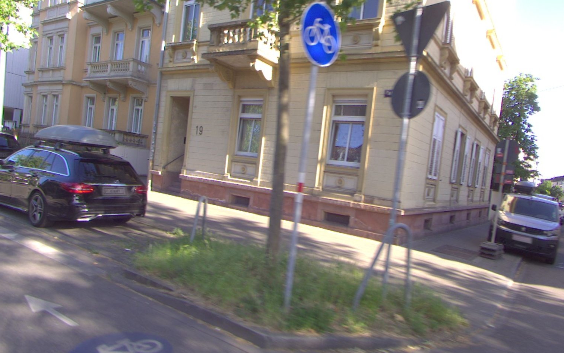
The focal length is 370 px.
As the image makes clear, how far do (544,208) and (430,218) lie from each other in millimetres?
3878

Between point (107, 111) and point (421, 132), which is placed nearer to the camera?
point (421, 132)

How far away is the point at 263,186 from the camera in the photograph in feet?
37.6

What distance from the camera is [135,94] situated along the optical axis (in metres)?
22.3

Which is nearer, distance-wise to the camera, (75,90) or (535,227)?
(535,227)

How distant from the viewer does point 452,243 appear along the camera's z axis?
417 inches

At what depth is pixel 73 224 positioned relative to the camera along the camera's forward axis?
755 cm

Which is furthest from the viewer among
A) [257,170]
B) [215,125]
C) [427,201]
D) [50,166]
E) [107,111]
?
[107,111]

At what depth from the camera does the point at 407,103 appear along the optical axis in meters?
4.44

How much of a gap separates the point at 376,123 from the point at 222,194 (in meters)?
5.72

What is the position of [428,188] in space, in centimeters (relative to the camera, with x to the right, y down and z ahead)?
(452, 35, 1102)

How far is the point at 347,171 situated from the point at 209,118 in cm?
561

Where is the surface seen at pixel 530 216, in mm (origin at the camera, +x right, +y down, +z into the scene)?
(7188, 1122, 10130)

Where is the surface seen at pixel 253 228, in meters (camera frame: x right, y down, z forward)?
(-0.68, 1.21, 8.92)

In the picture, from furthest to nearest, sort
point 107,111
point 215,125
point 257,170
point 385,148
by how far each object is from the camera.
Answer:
point 107,111
point 215,125
point 257,170
point 385,148

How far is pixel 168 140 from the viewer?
47.4ft

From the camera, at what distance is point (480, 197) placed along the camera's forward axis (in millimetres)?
18438

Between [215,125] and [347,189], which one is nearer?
[347,189]

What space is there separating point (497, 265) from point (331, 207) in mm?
4240

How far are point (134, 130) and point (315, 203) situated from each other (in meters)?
16.2

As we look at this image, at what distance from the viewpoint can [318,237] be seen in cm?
879

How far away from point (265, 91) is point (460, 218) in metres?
9.72

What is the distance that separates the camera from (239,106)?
489 inches
